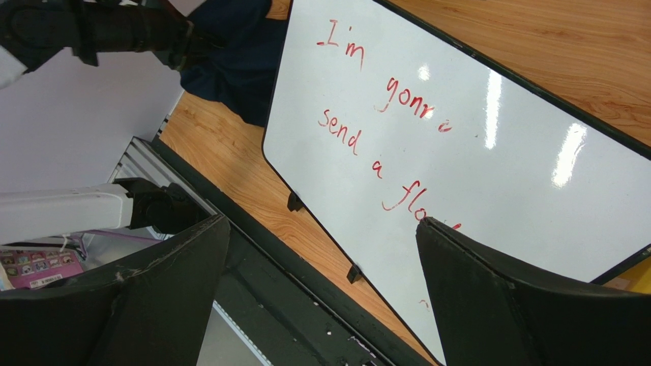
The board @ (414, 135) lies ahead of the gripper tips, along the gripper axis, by 15.9 centimetres.
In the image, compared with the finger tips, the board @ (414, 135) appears higher.
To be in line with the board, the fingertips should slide 9.2 centimetres right.
